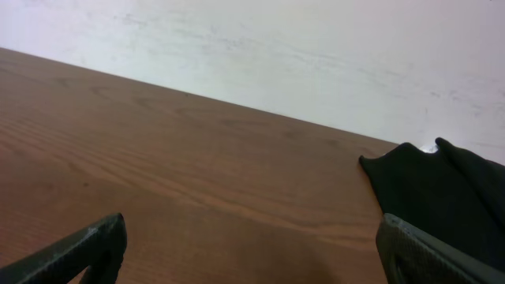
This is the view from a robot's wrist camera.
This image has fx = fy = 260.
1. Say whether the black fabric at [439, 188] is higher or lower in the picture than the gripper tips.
higher
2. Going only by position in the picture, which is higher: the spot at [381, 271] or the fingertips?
the fingertips
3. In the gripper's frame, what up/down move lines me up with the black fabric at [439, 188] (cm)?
15.5 down
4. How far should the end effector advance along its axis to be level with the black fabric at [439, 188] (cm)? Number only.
25.1
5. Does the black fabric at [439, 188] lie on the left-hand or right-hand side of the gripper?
right
